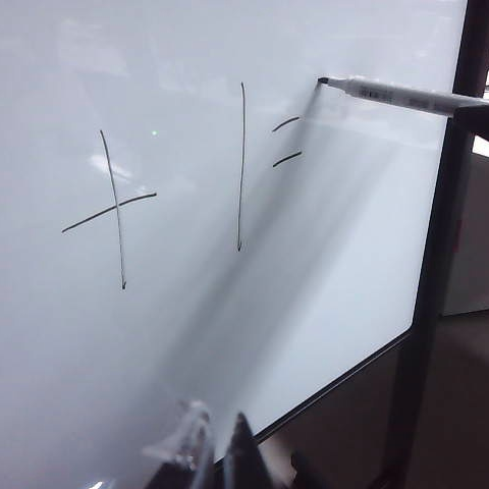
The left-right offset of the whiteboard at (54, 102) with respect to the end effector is 4 in left.
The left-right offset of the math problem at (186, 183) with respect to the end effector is 2 in left.
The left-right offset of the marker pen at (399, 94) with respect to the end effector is 4 in right.
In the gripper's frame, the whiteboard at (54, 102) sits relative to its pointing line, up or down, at 1 in up.
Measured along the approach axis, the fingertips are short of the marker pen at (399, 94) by 11 in.
